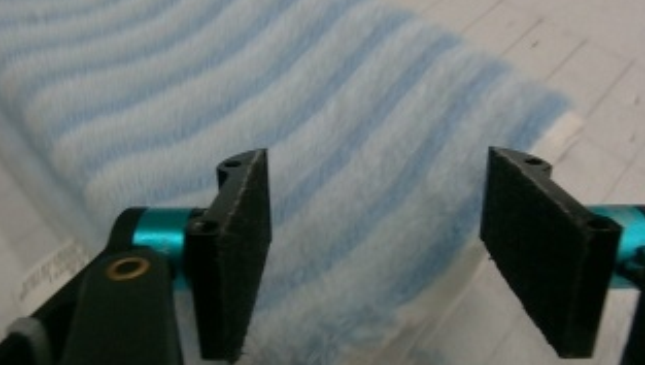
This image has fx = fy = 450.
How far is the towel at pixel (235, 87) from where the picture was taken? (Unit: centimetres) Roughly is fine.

The towel at pixel (235, 87) sits about 14 centimeters away.

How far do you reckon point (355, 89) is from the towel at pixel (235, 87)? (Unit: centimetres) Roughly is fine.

Roughly 4 centimeters.

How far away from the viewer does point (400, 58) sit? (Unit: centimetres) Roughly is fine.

It's roughly 13 centimeters from the lens.

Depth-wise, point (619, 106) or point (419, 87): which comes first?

Point (419, 87) is closest.

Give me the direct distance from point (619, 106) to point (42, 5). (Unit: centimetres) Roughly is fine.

Close to 22 centimeters.

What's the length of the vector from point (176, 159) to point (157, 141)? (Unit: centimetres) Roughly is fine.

approx 1 centimeter

